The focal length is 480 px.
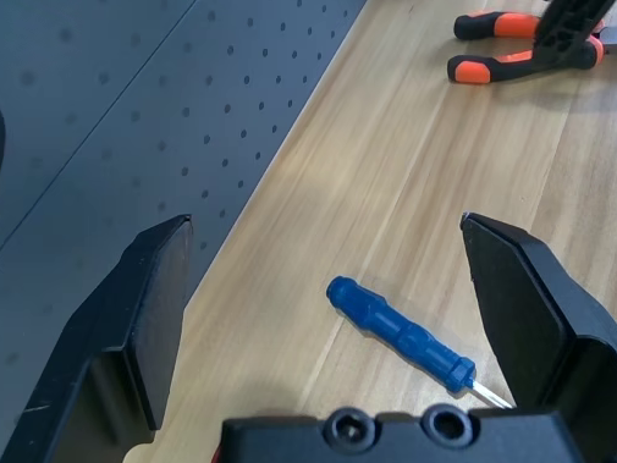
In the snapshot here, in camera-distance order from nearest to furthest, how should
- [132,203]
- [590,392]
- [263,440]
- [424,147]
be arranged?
[263,440] → [590,392] → [132,203] → [424,147]

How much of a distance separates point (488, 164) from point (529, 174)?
25mm

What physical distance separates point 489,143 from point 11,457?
29.8 centimetres

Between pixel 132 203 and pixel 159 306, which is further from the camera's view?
pixel 132 203

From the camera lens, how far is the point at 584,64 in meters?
0.305

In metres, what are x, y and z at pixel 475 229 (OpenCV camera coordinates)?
(0.043, -0.001, 0.122)

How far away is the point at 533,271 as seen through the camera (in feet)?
0.316

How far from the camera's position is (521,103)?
1.024 ft

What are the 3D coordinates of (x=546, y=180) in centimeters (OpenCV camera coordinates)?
(14.1, -3.0, 28.1)

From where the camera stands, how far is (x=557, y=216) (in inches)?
10.60

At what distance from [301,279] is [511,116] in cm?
17.2

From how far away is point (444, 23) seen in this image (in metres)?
0.369

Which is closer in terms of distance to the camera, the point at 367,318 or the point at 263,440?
the point at 263,440

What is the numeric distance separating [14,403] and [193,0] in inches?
8.19

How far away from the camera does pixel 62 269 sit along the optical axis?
0.218m

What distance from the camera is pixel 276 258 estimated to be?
0.303 metres

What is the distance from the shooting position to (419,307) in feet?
0.873

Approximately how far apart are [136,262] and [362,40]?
334 millimetres

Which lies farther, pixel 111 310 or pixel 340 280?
pixel 340 280

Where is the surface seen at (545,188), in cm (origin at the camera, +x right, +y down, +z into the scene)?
(13.9, -2.5, 27.9)

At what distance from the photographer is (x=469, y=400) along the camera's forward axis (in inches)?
9.39

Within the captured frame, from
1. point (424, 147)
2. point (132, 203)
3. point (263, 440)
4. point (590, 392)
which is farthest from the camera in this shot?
point (424, 147)
